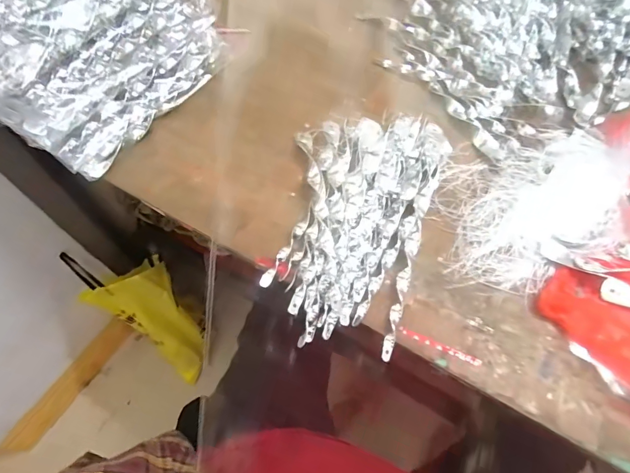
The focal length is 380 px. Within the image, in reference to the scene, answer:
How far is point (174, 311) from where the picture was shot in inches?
40.95

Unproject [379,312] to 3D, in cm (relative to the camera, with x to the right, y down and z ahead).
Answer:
(7.3, 8.5, 43.1)

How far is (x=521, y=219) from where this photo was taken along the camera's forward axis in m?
0.480

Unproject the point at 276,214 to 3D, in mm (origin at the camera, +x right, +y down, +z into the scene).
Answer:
(-51, -29, 502)

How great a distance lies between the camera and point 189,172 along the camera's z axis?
63.6cm

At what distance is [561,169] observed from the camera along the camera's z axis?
52.0 cm

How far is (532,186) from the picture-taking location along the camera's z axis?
1.667 ft

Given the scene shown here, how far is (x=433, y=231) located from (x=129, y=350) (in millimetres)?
1003

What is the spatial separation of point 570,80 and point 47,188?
1008 mm

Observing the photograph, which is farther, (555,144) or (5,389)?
(5,389)

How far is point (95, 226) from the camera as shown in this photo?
38.23 inches

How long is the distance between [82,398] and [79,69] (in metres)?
0.910

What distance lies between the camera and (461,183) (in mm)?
520

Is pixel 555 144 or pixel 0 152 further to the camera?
pixel 0 152

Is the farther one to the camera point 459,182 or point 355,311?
point 459,182

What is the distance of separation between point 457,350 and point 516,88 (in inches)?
16.79

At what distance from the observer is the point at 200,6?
0.584m

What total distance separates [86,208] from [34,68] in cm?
55.6

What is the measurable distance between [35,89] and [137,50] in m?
0.147

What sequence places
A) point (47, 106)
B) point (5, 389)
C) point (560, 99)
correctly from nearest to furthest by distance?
point (47, 106), point (560, 99), point (5, 389)

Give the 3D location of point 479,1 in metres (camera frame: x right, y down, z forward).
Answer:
(0.278, -0.397, 0.648)

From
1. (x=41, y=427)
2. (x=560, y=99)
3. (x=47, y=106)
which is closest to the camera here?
(x=47, y=106)

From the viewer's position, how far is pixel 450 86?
60.0cm
